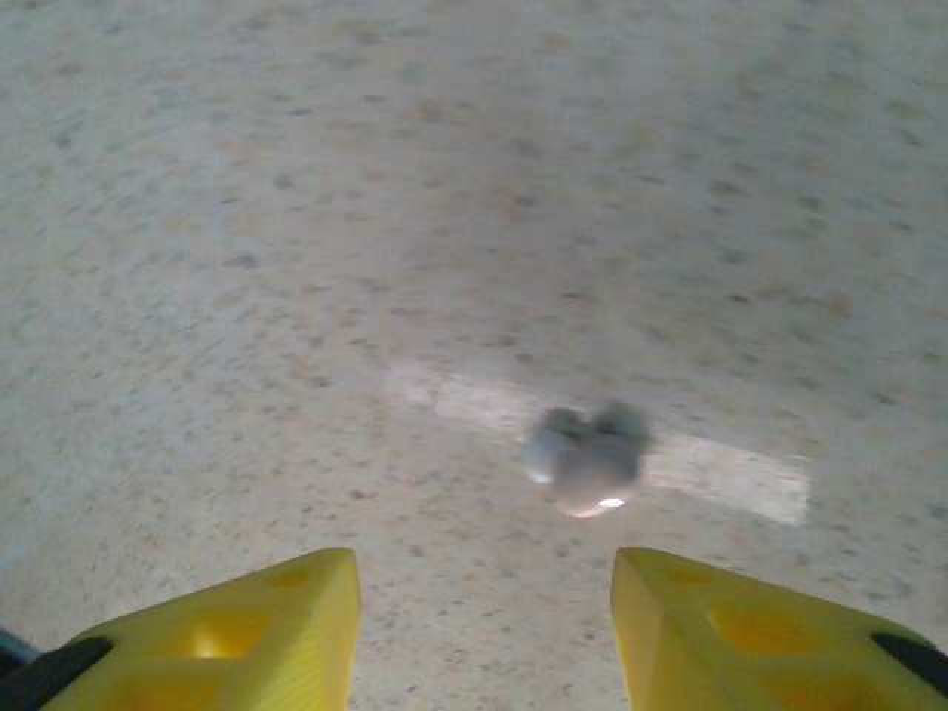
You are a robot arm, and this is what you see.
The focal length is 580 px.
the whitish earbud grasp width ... 1.1 in.
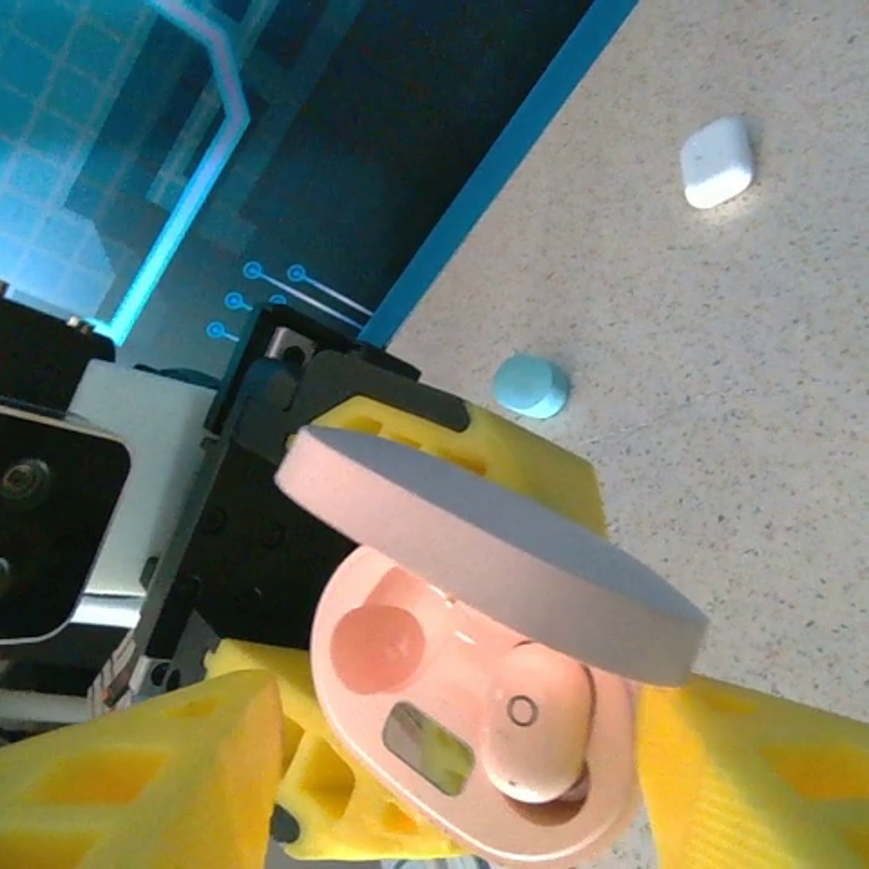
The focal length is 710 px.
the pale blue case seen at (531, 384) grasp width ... 2.3 in.
